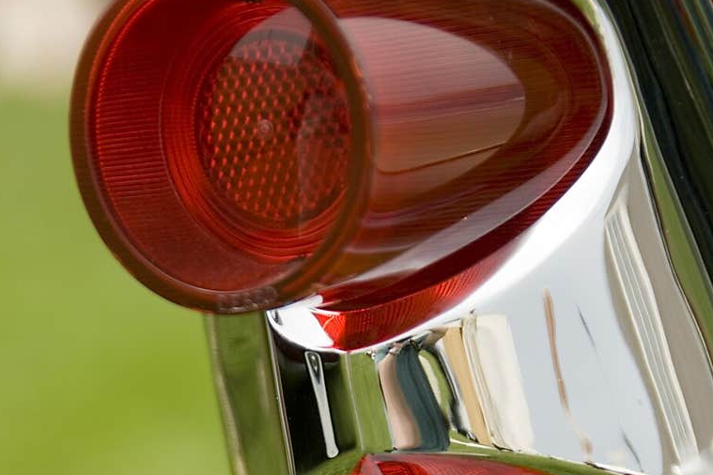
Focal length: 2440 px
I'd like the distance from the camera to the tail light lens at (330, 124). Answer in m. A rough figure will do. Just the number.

0.62

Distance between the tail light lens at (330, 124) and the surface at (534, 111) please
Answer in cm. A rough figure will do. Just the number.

6

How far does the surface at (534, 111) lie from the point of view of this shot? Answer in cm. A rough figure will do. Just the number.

65

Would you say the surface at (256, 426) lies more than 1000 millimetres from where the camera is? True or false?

false

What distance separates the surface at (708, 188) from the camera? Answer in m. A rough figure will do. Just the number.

0.67

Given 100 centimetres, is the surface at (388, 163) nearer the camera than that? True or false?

true

